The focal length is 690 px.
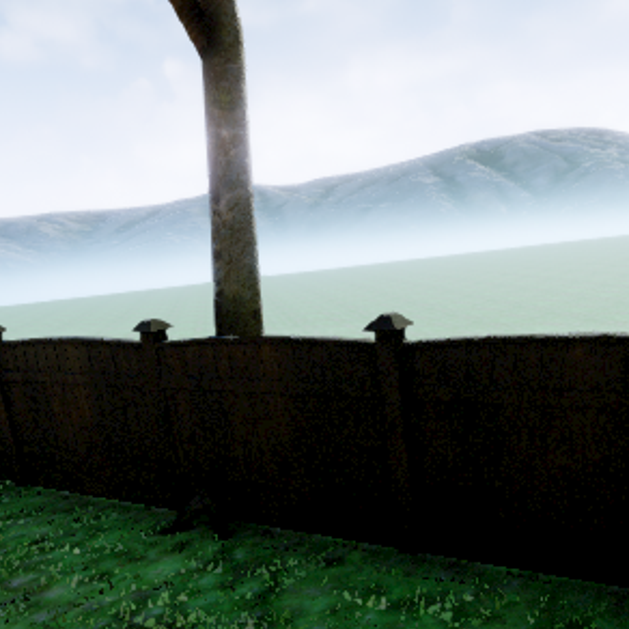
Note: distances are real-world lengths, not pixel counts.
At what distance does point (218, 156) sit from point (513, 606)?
532cm

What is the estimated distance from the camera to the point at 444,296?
99.0 ft

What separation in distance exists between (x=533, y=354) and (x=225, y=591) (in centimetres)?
341

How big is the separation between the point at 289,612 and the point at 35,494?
17.7 ft

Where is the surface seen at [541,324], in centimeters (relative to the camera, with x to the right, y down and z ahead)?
(677, 35, 1965)

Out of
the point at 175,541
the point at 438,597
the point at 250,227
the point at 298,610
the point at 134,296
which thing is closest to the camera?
the point at 438,597

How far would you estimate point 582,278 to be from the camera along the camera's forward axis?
101ft

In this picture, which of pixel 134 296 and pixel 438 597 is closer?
pixel 438 597

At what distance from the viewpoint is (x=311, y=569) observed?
20.2 ft

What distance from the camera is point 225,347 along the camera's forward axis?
7252 mm

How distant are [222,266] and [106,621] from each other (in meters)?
3.68

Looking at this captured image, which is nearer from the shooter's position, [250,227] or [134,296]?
[250,227]

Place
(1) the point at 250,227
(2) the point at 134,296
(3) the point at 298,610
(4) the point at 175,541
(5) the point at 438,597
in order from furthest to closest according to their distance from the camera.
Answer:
(2) the point at 134,296 > (1) the point at 250,227 > (4) the point at 175,541 > (3) the point at 298,610 > (5) the point at 438,597

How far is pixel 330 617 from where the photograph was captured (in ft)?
17.5

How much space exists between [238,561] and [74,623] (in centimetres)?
149

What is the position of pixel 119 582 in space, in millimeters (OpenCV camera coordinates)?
(-1797, 2567, 6557)

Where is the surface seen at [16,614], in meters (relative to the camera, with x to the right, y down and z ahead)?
(-2.59, 2.70, 6.24)

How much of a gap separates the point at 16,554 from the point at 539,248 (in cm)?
5588

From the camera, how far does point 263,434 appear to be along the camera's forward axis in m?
7.14

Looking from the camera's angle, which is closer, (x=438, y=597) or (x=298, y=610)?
(x=438, y=597)

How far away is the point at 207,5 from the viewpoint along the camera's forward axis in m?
7.58

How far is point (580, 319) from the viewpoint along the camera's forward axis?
19.6 m

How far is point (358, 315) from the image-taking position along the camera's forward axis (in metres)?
26.9
